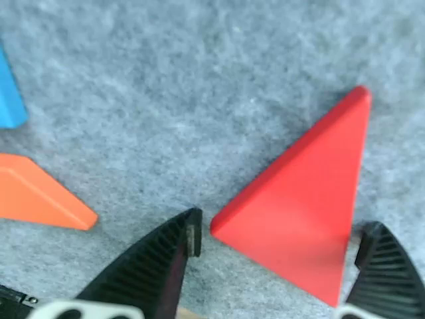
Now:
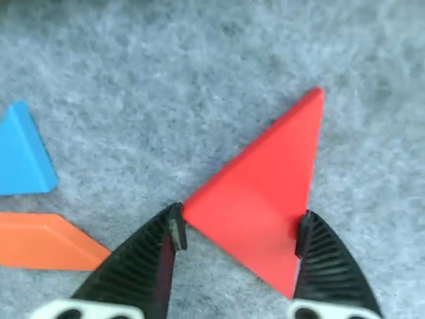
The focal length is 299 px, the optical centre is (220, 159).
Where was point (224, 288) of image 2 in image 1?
[215, 261]
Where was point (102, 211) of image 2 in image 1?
[82, 159]
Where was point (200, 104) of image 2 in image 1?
[215, 35]
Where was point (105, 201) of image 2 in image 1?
[85, 148]
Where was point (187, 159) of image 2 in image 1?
[190, 109]
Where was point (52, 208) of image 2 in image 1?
[20, 149]
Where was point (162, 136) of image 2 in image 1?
[161, 74]
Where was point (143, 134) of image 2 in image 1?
[138, 68]
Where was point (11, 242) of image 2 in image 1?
out of view
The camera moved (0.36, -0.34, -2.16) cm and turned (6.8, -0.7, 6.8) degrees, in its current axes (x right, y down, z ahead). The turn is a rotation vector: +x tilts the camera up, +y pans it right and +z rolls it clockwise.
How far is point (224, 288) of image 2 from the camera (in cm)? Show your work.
Match in image 1: (215, 261)
Lens distortion: small
With the camera's turn undone = (215, 261) rotated by (-6.8, 0.7, -6.8) degrees = (233, 302)
Shift in y = 302 - 288 = 14 px
Pixels from centre = 302 - 159 = 143 px
Depth = (focal length * move down - pixels from centre * move ahead) / shift = (299 * (-0.34) - 143 * (-2.16)) / 14 = (-101.66 - (-308.88)) / 14 = 207.22 / 14 = 14.8 cm
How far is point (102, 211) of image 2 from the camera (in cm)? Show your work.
Match in image 1: (82, 159)
Lens distortion: small
With the camera's turn undone = (82, 159) rotated by (-6.8, 0.7, -6.8) degrees = (88, 211)
Shift in x = 88 - 102 = -14 px
Pixels from centre = 88 - 220 = -132 px
Depth = (focal length * move right - pixels from centre * move ahead) / shift = (299 * 0.36 - (-132) * (-2.16)) / (-14) = (107.64 - 285.12) / (-14) = -177.48 / (-14) = 12.7 cm
